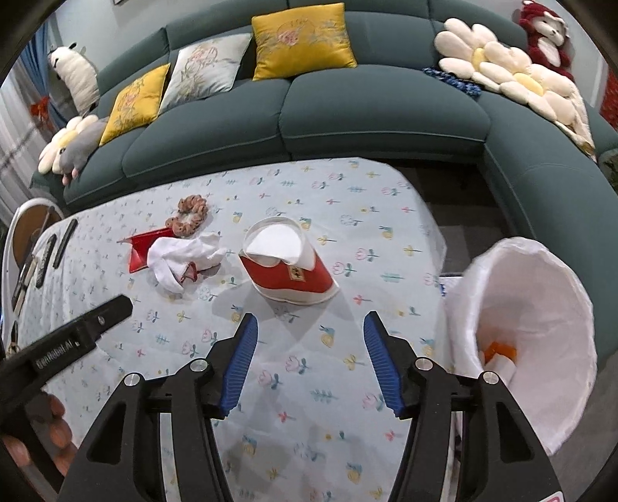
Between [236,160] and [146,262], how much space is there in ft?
1.778

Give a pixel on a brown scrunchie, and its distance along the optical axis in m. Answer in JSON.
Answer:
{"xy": [193, 213], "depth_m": 0.317}

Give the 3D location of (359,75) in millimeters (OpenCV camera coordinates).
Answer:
(171, -648, 649)

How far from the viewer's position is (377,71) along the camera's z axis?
0.669 metres

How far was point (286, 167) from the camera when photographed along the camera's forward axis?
1.162 feet

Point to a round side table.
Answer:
(30, 224)

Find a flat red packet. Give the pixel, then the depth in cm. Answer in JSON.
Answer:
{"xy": [141, 247], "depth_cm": 29.2}

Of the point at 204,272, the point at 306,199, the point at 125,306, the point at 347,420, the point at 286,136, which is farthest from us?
the point at 286,136

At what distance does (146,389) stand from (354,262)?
0.728 feet

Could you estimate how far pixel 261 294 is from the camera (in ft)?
0.811

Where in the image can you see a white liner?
(541, 278)

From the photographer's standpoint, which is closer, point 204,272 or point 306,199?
point 204,272

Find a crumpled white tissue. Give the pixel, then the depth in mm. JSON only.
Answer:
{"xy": [181, 256], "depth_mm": 253}

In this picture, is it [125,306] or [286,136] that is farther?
[286,136]

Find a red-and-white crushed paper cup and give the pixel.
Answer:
(287, 266)

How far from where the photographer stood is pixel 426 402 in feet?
0.187

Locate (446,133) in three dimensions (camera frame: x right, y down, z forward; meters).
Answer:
(0.419, -0.389, 0.579)

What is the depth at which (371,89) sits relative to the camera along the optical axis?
59.9 centimetres

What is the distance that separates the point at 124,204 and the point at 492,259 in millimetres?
628

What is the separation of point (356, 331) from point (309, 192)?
194 millimetres

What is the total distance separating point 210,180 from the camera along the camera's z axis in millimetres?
368

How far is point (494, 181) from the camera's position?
564 millimetres

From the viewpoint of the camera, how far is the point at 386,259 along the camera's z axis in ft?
0.813
